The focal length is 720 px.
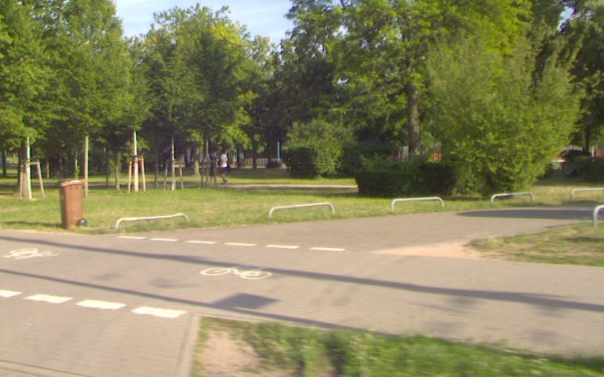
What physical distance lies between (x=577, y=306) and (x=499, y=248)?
3567 millimetres

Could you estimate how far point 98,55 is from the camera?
23.9 metres

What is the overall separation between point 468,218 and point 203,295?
10.4 meters

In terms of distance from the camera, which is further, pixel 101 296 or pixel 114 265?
pixel 114 265

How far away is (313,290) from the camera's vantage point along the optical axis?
800cm

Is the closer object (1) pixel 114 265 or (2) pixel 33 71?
(1) pixel 114 265

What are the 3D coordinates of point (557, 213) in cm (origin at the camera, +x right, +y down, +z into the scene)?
(581, 55, 1832)

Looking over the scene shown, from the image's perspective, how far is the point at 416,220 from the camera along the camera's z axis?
52.9ft

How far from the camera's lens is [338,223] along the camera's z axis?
1533cm

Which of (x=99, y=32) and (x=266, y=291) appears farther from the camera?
(x=99, y=32)

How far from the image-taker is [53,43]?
866 inches

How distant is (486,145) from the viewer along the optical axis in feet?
73.3

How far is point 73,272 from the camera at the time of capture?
8910 millimetres

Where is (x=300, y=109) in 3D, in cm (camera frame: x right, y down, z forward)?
(-26, -540, 5231)

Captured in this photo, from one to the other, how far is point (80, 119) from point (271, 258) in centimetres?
1670

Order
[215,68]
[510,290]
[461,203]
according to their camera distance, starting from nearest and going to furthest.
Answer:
[510,290], [461,203], [215,68]

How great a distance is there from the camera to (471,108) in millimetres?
23553

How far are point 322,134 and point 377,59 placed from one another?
15.2 metres

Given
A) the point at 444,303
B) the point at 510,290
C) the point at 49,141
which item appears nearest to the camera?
the point at 444,303

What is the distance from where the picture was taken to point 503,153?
23576 millimetres

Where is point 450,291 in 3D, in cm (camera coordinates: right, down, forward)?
(152, 104, 813)

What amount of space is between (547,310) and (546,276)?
5.65ft

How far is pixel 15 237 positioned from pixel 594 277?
28.8 ft
